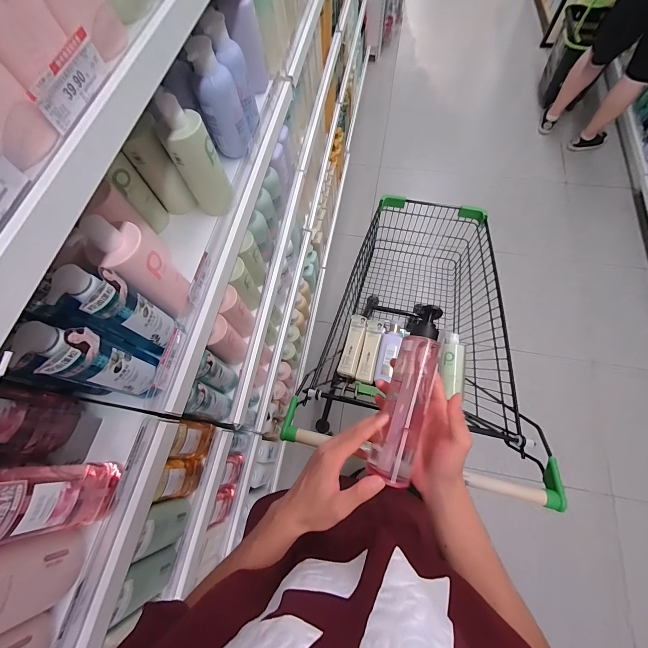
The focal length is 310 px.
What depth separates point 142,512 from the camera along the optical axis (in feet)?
1.56

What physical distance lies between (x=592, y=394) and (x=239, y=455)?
1.64m

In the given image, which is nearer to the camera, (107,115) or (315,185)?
(107,115)

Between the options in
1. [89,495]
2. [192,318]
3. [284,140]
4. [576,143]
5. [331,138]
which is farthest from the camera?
[576,143]

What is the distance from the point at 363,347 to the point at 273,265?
42.3 cm

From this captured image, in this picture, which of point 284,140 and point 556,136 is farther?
point 556,136

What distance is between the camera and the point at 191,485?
711mm

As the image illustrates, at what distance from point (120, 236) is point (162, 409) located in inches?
10.97

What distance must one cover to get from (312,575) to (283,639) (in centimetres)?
8.8

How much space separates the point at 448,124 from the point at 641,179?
1195mm

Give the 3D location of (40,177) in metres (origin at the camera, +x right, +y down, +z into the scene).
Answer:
(-0.255, -0.132, 0.276)

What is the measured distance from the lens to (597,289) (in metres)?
1.61

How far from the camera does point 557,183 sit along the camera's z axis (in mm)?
1969

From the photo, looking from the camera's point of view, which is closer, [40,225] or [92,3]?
[40,225]

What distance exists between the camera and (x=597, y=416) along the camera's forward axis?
1434mm

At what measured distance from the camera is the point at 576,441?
4.690 ft

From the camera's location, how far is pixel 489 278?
36.38 inches

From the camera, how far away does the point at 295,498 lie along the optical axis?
361mm

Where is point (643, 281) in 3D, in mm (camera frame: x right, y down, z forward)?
(1671, -223, 1609)

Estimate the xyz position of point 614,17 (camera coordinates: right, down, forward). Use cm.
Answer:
(146.0, -154.2, 154.6)

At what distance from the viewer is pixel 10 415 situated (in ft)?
1.21

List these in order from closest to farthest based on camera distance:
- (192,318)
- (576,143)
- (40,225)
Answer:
(40,225)
(192,318)
(576,143)

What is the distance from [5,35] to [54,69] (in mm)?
32
